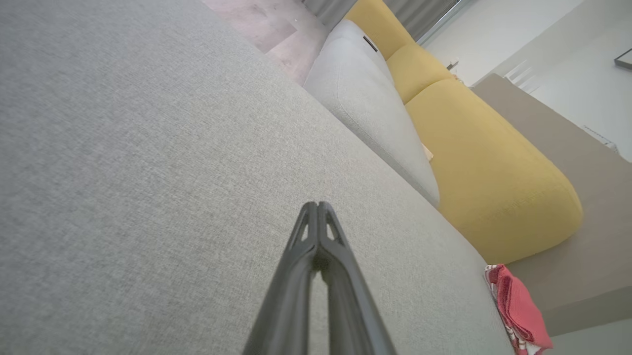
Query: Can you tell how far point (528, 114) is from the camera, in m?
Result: I'd estimate 1.204 m.
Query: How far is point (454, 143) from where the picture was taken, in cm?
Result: 104.3 cm or so.
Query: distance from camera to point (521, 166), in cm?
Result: Somewhere near 75.5 cm.
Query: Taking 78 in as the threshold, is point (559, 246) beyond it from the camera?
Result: No
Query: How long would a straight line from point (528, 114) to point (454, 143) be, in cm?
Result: Estimated: 55.3 cm.
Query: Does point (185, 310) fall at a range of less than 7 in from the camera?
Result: Yes
